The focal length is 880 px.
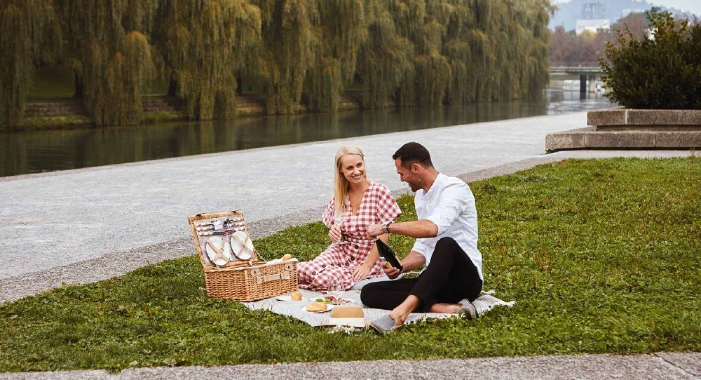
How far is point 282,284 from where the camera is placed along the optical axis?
21.0 ft

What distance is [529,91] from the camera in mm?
62469

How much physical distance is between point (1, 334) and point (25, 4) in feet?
79.3

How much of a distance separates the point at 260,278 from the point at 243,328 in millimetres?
927

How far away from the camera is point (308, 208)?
11000 mm

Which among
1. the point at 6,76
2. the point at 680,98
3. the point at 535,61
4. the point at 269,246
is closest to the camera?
the point at 269,246

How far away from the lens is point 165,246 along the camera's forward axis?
27.4ft

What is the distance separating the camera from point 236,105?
39719 mm

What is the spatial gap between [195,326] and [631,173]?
9.63m

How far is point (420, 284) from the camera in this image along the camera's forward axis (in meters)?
5.54

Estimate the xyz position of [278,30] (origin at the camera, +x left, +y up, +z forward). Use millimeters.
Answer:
(3173, 6976, 38625)

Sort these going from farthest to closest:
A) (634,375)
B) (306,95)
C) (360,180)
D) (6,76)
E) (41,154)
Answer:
(306,95) → (6,76) → (41,154) → (360,180) → (634,375)

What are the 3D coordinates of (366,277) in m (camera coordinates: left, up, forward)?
(-0.12, -0.66, 6.66)

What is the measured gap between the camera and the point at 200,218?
6.64 meters

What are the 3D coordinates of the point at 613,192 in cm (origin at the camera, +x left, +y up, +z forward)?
(-339, -4, 1138)

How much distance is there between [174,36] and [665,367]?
3032 centimetres

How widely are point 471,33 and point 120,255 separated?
151 ft

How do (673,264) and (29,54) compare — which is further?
(29,54)

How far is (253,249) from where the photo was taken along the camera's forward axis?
6789mm

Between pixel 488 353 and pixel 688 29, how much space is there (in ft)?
60.2

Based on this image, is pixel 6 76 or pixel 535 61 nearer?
pixel 6 76

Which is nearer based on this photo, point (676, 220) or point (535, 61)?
point (676, 220)

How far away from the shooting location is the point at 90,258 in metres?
7.89
